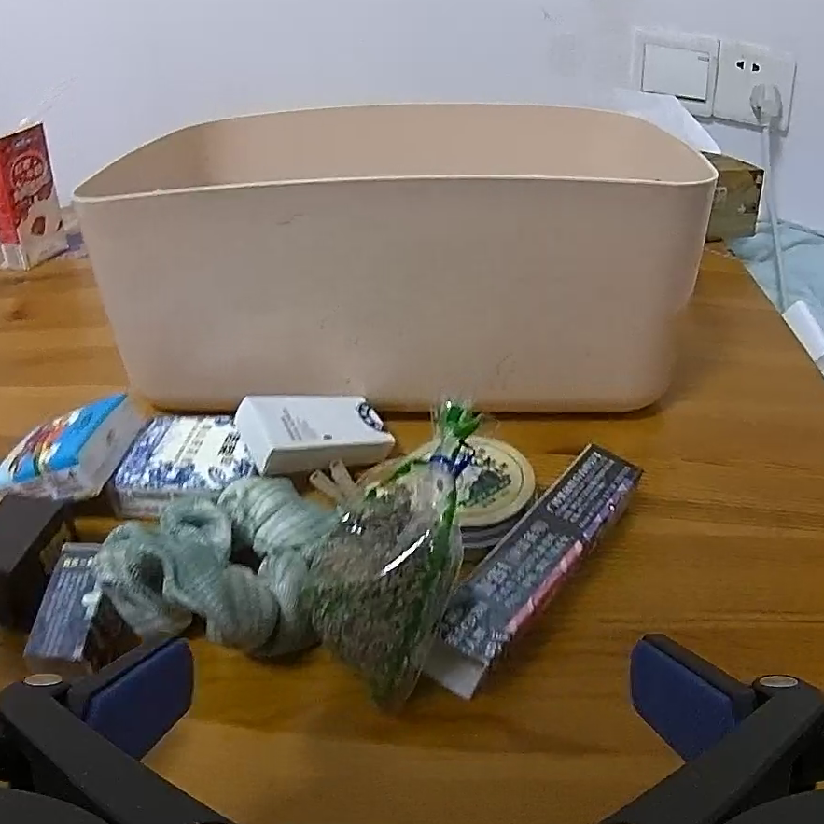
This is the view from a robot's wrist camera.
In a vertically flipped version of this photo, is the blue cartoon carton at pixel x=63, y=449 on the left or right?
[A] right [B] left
[B]

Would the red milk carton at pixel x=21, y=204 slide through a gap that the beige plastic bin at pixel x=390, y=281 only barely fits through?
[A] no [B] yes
[B]

